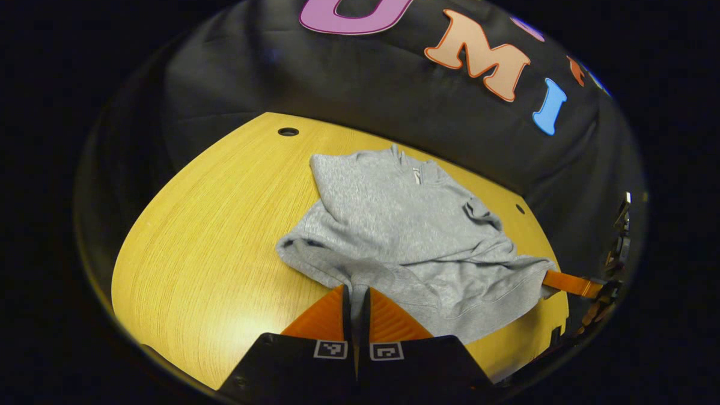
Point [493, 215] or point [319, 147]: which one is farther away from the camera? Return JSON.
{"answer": "point [319, 147]"}

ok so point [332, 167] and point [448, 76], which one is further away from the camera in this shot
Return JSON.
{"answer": "point [448, 76]"}

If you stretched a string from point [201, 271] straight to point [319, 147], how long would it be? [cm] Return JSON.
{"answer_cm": 35.3}

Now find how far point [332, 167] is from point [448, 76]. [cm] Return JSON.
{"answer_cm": 41.3}

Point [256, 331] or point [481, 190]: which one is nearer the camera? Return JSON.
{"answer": "point [256, 331]"}

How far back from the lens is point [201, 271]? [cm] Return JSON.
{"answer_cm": 15.1}

